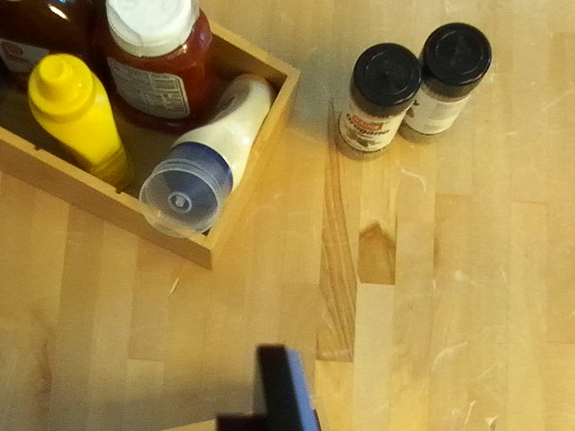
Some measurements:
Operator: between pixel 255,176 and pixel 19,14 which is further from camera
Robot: Pixel 255,176
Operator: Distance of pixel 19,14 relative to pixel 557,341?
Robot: 44.1 centimetres
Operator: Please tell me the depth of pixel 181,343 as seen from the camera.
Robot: 62.9 centimetres
